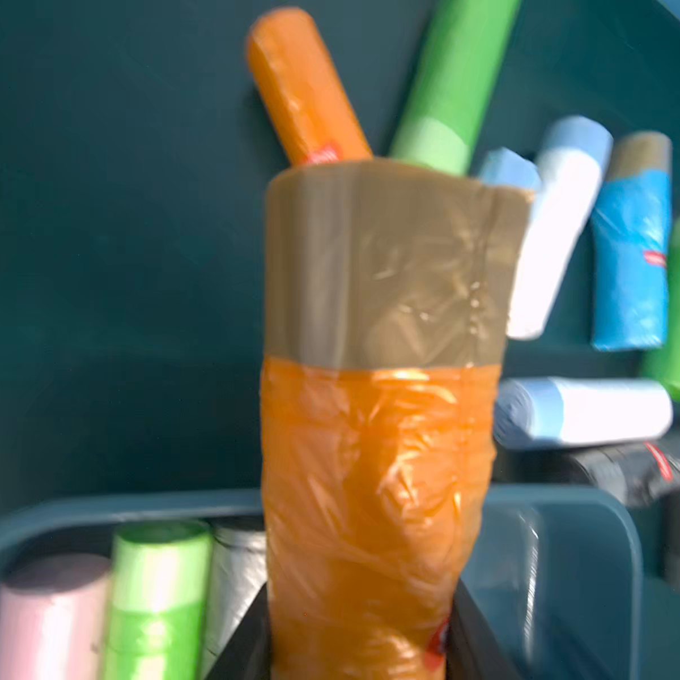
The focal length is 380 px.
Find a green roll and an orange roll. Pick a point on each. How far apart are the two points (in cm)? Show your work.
Green roll: pixel (435, 140), depth ≈ 21.4 cm
Orange roll: pixel (299, 86), depth ≈ 19.0 cm
Difference across the image ≈ 7.4 cm
Depth difference = 21.4 − 19.0 = 2.4 cm
Straight-line distance = √(difference across the image² + depth difference²) = √(7.4² + 2.4²) = 7.8 cm
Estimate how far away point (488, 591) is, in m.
0.28
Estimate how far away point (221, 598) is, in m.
0.17
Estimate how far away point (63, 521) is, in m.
0.13
